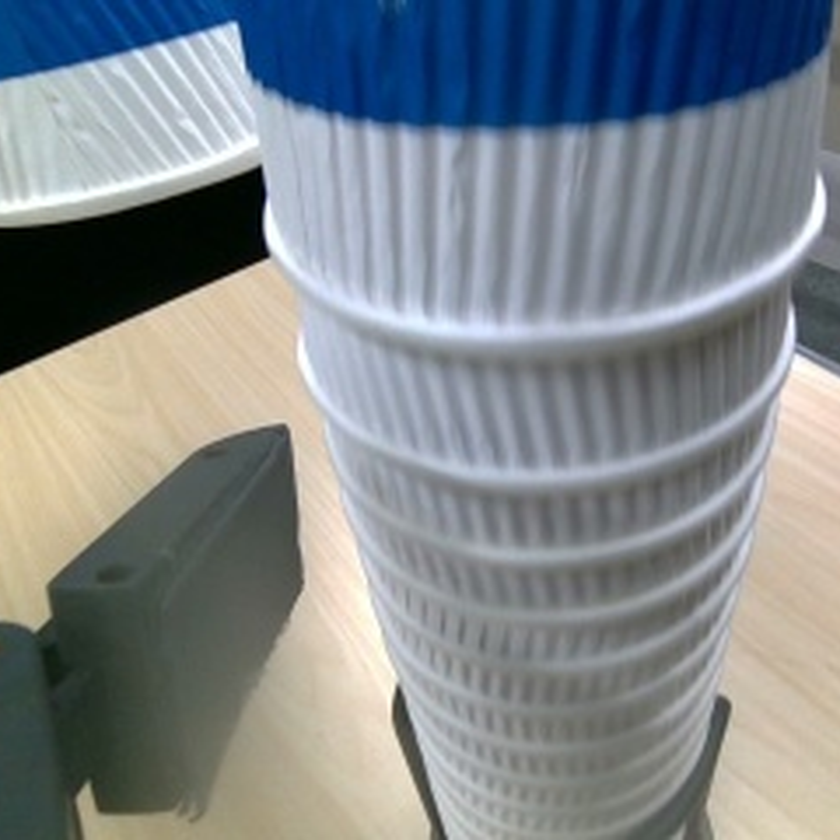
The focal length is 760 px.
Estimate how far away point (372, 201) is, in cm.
8.0
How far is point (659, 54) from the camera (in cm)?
7.0
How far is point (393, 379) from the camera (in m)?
0.09
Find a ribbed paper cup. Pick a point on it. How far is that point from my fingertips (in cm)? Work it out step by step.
Where the fingertips would meet: at (579, 477), depth ~ 11.2 cm
Ribbed paper cup: at (540, 155), depth ~ 7.3 cm
Forward = object depth - fingertip depth = 7.3 - 11.2 = -3.9 cm
Right of the fingertips ~ -0.7 cm
Down from the fingertips ~ -3.4 cm
Total distance = sqrt(forward**2 + right**2 + down**2) = sqrt((-3.9)**2 + (-0.7)**2 + (-3.4)**2) = 5.2 cm
